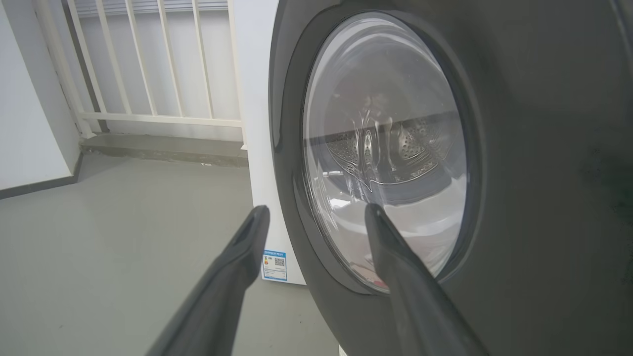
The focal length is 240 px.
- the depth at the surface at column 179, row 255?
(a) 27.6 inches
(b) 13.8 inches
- a
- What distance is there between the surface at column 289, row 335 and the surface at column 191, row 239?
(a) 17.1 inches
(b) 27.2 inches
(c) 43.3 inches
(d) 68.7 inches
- a
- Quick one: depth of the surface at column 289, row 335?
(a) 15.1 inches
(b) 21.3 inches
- b
